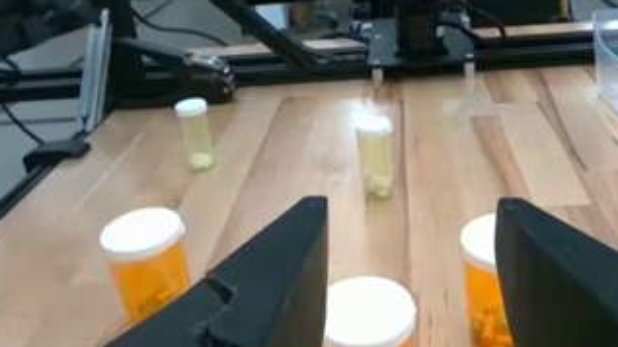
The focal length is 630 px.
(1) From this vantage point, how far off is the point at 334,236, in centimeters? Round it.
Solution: It's about 45 centimeters away.
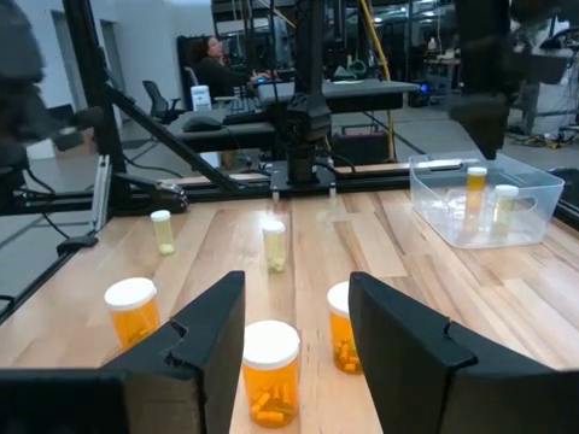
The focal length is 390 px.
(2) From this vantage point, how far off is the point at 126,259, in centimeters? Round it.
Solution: It's about 54 centimeters away.
